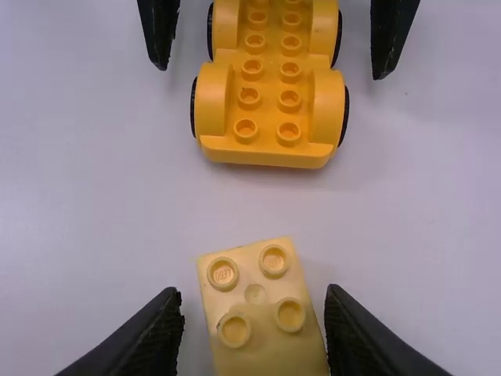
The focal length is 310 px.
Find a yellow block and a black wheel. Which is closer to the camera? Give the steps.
Yellow block: at (263, 328), depth ≈ 8.6 cm
Black wheel: at (340, 17), depth ≈ 14.2 cm
Depths: 8.6 < 14.2
Answer: yellow block
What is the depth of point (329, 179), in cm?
13.2
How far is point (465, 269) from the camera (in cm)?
11.6
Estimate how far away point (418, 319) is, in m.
0.11
